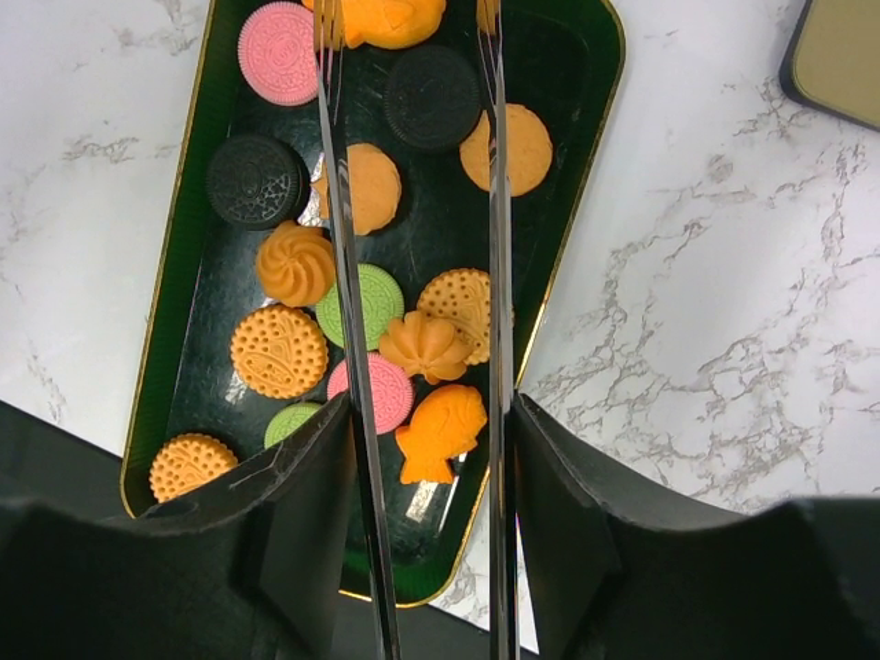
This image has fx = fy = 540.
How wide is the round orange cookie at (279, 347) from the gripper's point of view? Roughly is fine.
=> approximately 2 in
